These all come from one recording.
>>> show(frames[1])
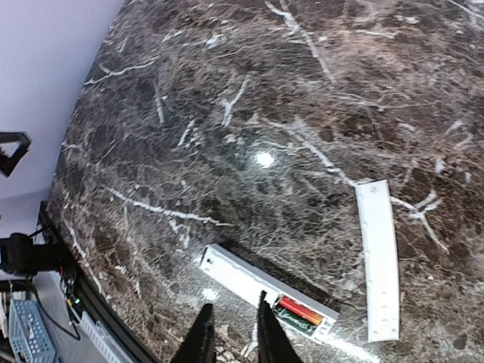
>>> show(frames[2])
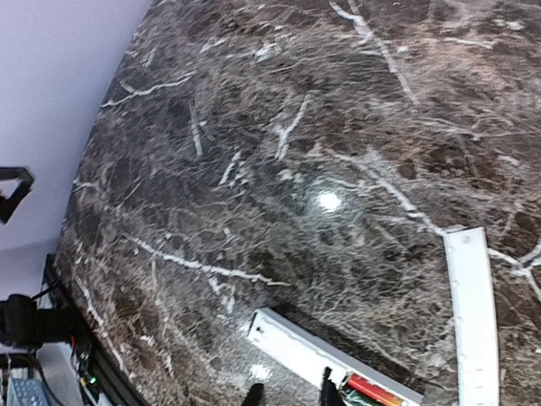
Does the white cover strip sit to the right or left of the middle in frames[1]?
right
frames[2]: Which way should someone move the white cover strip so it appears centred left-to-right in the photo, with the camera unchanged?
left
